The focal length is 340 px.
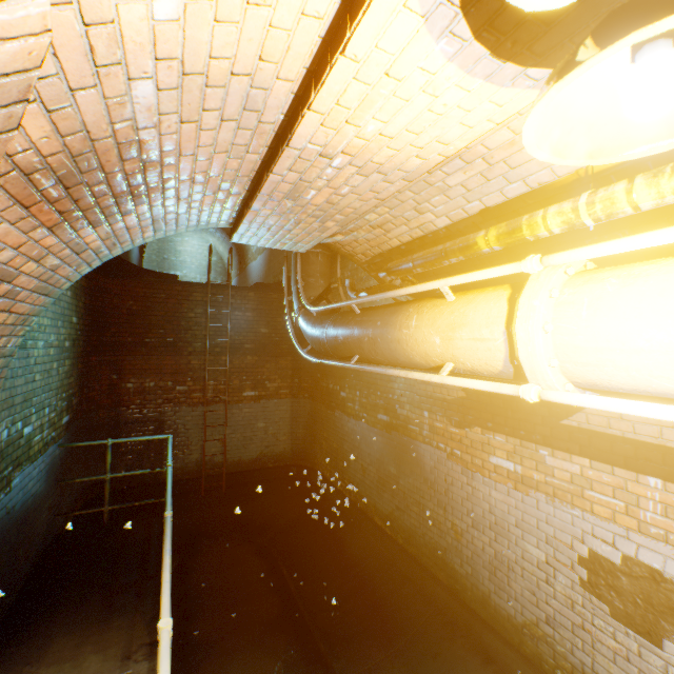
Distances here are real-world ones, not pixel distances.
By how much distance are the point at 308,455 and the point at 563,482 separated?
612cm

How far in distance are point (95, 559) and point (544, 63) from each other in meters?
6.04

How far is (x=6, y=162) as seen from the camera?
1.22 metres

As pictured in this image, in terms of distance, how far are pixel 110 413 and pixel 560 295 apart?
7710 millimetres

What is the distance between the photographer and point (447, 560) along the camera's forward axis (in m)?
4.25

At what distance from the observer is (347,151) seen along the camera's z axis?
1773mm

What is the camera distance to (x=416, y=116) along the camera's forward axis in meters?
1.49

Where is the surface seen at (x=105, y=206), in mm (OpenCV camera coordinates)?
(-1358, -764, 1980)

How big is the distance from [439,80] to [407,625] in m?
5.34

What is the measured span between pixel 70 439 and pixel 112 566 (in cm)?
220

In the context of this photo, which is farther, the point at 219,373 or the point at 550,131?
the point at 219,373

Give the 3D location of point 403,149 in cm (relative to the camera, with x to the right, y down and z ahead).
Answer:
(35, -97, 174)

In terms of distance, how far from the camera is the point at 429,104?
1.42 m

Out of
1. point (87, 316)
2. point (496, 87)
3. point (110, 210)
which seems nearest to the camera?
point (496, 87)

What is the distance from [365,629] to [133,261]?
42.8ft

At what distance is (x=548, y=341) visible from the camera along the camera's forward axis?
1262 millimetres

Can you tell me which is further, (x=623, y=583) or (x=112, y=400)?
(x=112, y=400)

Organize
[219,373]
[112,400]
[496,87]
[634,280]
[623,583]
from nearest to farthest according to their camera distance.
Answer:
[634,280], [496,87], [623,583], [112,400], [219,373]

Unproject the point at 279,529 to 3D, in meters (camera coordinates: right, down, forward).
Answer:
(-1.10, 3.69, 6.46)

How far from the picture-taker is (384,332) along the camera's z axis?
2230mm

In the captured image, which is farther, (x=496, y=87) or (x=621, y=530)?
(x=621, y=530)

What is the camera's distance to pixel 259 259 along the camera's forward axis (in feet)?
46.3

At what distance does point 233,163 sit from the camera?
2.06 meters
